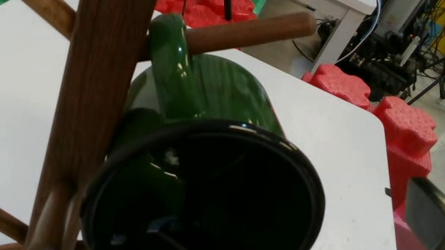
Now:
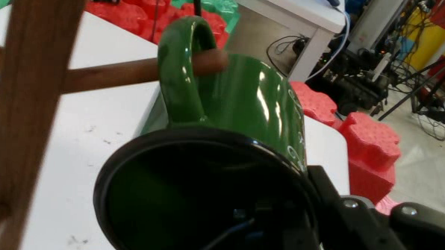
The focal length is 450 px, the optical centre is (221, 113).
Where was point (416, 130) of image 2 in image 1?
[444, 117]
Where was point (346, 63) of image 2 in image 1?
[373, 47]
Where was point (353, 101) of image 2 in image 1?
[380, 86]
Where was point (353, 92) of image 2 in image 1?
[380, 76]
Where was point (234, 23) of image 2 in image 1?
[262, 4]
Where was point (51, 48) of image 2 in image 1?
[132, 7]
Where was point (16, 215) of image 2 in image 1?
[80, 192]
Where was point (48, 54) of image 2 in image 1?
[128, 15]
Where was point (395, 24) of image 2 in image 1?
[424, 6]
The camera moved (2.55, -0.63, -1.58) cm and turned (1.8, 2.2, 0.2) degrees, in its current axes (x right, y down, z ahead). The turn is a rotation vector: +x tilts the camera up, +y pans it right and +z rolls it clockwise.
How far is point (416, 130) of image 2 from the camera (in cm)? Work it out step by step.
Same point in image 1: (444, 117)
Lens distortion: small
Corrected for the turn = (444, 117) rotated by (-1.8, -2.2, -0.2) degrees = (423, 130)
Shift in x = 423 - 416 = 7 px, too small to triangulate
Depth by eye ≈ 244.2 cm
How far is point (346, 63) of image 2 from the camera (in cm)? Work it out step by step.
Same point in image 1: (373, 47)
Lens distortion: small
Corrected for the turn = (373, 47) rotated by (-1.8, -2.2, -0.2) degrees = (353, 62)
Shift in x = 353 - 346 = 7 px, too small to triangulate
Depth by eye ≈ 206.3 cm
